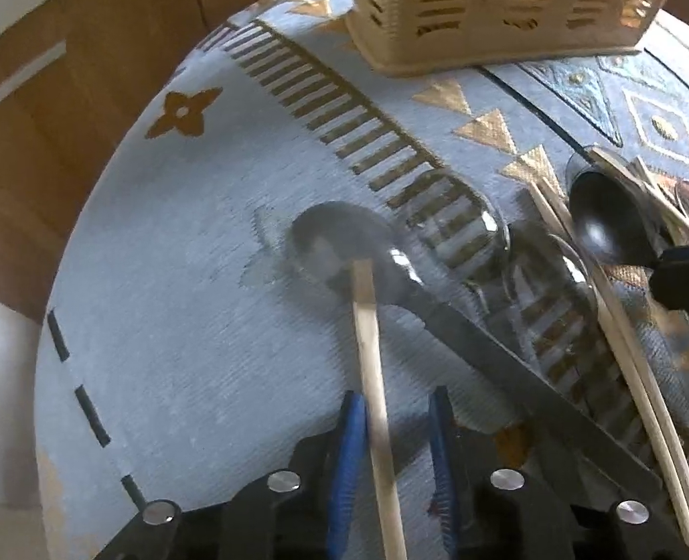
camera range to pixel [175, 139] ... 7 in
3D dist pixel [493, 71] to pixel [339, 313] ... 6 in
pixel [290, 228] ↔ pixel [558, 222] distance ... 4 in
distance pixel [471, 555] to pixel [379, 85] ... 7 in
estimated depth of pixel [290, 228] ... 6 in
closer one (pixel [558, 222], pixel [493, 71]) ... pixel [558, 222]
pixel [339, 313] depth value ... 6 in
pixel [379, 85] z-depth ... 7 in
